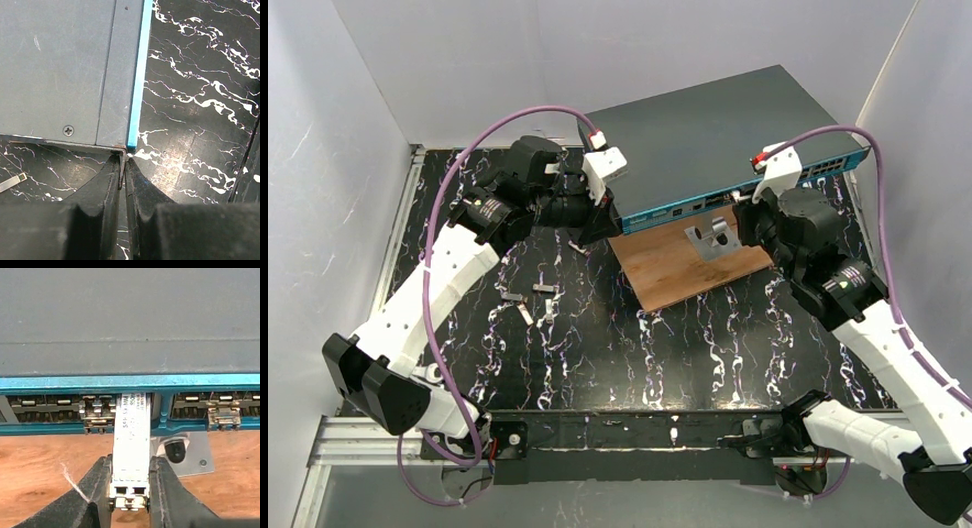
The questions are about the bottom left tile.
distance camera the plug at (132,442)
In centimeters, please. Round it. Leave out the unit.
13
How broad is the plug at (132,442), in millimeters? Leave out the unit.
13
